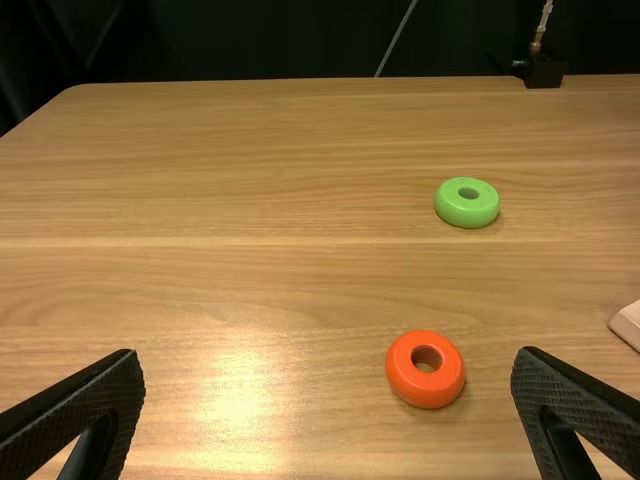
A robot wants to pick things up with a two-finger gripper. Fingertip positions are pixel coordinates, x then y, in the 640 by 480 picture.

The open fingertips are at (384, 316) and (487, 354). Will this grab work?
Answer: No

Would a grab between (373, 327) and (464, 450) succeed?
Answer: Yes

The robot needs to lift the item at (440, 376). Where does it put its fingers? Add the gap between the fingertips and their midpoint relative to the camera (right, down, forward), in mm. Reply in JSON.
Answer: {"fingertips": [[368, 356], [480, 397]], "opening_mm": 64, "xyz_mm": [56, 78, 220]}

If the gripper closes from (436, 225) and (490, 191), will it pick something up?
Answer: Yes

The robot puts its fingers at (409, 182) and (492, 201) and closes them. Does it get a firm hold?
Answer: No

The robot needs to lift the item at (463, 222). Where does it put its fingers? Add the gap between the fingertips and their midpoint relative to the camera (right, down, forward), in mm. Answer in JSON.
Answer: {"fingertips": [[421, 198], [510, 218]], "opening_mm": 74, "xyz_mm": [120, -25, 331]}

